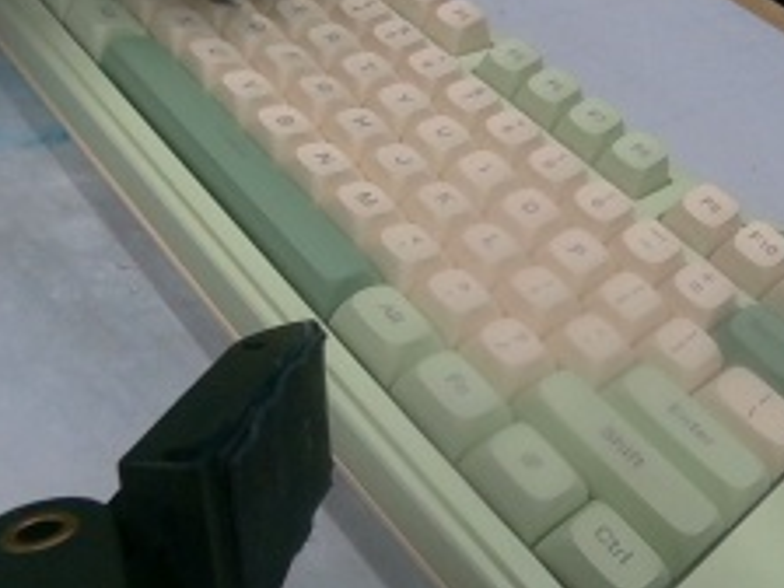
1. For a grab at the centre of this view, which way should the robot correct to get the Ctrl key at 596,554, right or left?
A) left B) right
B
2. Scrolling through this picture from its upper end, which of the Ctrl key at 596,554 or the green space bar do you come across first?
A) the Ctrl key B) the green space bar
B
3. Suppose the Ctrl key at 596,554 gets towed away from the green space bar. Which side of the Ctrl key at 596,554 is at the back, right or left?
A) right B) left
B
